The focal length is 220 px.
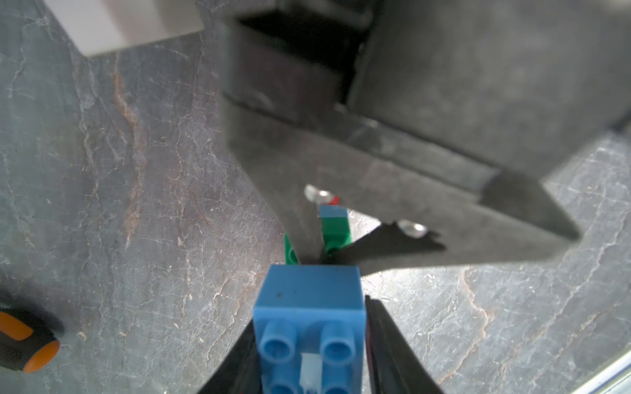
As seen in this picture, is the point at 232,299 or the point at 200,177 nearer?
the point at 200,177

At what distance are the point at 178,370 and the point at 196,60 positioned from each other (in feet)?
0.82

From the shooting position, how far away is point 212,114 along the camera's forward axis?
0.15m

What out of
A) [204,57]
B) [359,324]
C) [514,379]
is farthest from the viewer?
[514,379]

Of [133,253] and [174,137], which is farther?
[133,253]

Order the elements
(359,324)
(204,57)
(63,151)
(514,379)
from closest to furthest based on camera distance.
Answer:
(359,324)
(204,57)
(63,151)
(514,379)

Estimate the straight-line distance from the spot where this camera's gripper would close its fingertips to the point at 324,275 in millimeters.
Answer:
29

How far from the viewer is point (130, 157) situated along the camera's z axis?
157 mm

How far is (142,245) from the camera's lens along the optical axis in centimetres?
17.4

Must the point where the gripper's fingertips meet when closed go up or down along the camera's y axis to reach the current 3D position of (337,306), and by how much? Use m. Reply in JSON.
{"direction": "up", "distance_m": 0.018}

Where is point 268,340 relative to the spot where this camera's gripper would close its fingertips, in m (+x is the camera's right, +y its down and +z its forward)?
(-0.015, -0.010, -0.031)

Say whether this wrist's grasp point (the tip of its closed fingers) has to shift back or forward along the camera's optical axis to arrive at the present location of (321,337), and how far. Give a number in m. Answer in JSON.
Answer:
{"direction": "back", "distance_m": 0.028}

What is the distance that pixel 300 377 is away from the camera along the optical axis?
0.07 m

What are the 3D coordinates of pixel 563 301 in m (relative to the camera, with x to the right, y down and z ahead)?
(0.184, 0.077, 0.164)

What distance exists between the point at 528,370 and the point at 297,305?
0.24 metres

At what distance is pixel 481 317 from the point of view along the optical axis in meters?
0.17

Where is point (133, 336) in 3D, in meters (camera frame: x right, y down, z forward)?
(-0.167, 0.122, 0.198)

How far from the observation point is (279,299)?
7.0 centimetres

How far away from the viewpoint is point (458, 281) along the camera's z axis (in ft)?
0.54

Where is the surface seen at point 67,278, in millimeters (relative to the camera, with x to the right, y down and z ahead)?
(-213, 69, 186)

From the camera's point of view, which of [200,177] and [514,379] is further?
[514,379]

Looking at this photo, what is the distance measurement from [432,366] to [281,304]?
19.1 cm

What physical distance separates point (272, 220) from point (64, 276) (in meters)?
0.19

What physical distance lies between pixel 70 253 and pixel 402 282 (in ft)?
0.88

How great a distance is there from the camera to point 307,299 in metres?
0.07

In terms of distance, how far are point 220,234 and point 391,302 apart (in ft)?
0.46

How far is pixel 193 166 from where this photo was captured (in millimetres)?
156
